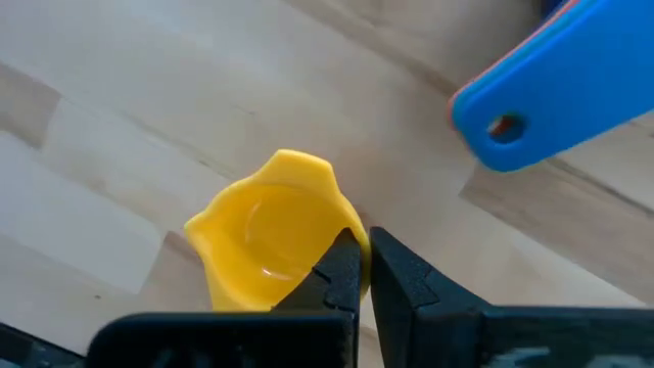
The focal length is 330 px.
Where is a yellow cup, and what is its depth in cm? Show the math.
Position in the image: (268, 237)
Edges: (204, 265), (354, 211)
Apparent span = sqrt((354 - 204)^2 + (265 - 211)^2) = 159 px
Real span: about 5.6 cm
Distance from the camera = focal length * real span / apparent span = 330 * 5.6 / 159 = 11.6 cm
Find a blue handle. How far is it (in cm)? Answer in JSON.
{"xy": [557, 92], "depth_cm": 9.3}
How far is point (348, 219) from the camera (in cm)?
10.7
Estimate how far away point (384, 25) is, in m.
0.149
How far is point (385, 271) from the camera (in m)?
0.077
